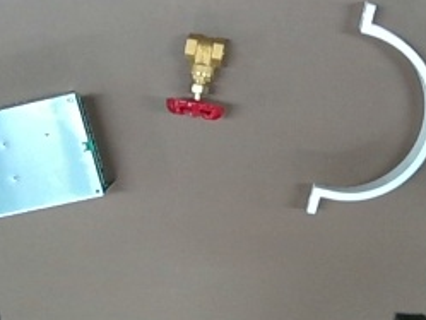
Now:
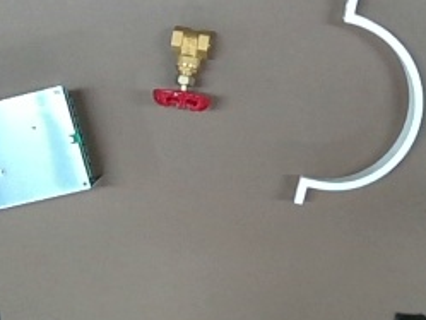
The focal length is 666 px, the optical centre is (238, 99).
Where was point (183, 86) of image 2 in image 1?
[197, 95]
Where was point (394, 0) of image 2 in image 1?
[411, 10]
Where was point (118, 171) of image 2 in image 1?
[131, 178]
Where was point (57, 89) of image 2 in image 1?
[70, 97]
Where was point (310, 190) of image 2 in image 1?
[323, 200]
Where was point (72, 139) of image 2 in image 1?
[85, 146]
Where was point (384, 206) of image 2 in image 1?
[396, 215]
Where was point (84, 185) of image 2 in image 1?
[97, 192]
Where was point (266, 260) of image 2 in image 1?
[277, 267]
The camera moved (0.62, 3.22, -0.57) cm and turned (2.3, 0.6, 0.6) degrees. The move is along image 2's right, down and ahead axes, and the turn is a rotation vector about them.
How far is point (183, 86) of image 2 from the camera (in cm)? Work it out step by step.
Same point in image 1: (197, 95)
Lens distortion: small
Without the rotation = (197, 95) rotated by (-2.3, -0.6, -0.6) degrees = (190, 122)
Shift in y = 122 - 86 = 36 px
Pixels from centre = 122 - 99 = 23 px
Depth = (focal length * move down - pixels from centre * move ahead) / shift = (666 * 3.22 - 23 * (-0.57)) / 36 = (2144.52 - (-13.11)) / 36 = 2157.63 / 36 = 59.9 cm
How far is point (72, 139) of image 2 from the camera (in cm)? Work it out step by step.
Same point in image 1: (85, 146)
Lens distortion: small
Without the rotation = (85, 146) rotated by (-2.3, -0.6, -0.6) degrees = (78, 175)
Shift in y = 175 - 139 = 36 px
Pixels from centre = 175 - 99 = 76 px
Depth = (focal length * move down - pixels from centre * move ahead) / shift = (666 * 3.22 - 76 * (-0.57)) / 36 = (2144.52 - (-43.32)) / 36 = 2187.84 / 36 = 60.8 cm
